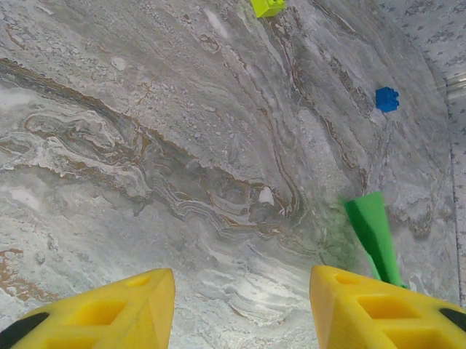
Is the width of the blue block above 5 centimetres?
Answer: no
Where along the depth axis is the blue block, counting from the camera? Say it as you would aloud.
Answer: forty-six centimetres
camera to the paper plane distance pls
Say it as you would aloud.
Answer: thirty-eight centimetres
